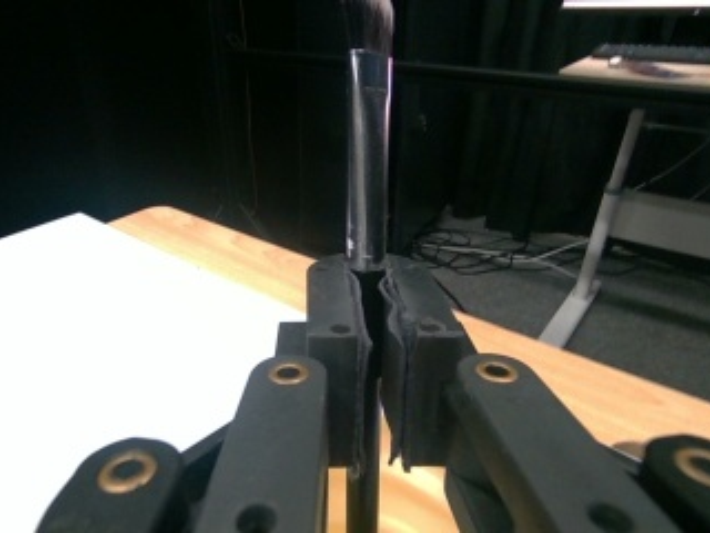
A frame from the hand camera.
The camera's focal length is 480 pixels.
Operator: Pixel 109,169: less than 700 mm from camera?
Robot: No
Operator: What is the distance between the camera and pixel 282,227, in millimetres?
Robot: Roughly 1566 mm
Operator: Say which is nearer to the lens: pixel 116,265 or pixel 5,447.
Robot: Pixel 5,447
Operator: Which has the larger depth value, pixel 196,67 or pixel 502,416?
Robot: Pixel 196,67
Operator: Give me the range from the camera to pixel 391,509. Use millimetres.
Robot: Roughly 231 mm
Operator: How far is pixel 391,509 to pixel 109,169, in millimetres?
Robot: Roughly 1172 mm
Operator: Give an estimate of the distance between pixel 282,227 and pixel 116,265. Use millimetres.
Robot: Roughly 1157 mm
